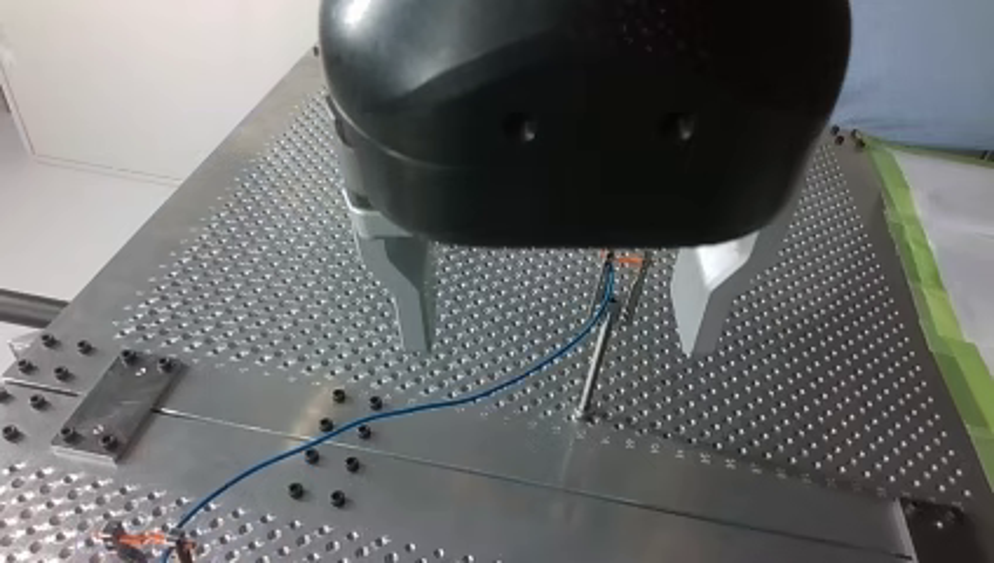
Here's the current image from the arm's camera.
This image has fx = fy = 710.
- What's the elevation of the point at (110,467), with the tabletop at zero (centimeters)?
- About 0.0cm.
